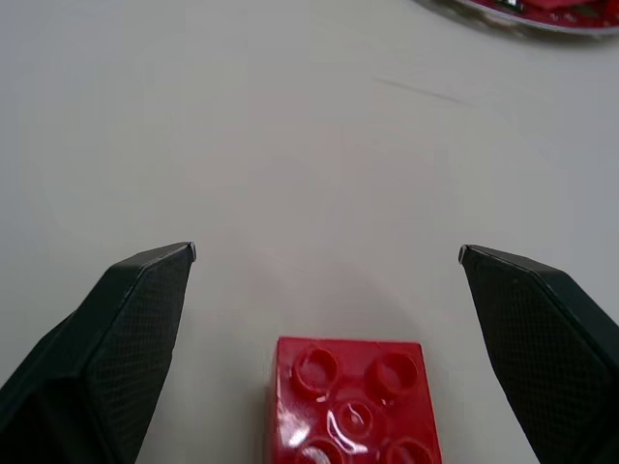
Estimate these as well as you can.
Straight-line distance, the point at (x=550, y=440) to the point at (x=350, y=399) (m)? 0.039m
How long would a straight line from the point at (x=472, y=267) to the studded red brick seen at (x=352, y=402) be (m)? 0.044m
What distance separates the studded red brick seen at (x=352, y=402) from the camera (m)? 0.086m
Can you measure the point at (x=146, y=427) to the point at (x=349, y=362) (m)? 0.045m
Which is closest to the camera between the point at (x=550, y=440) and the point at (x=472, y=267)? The point at (x=550, y=440)
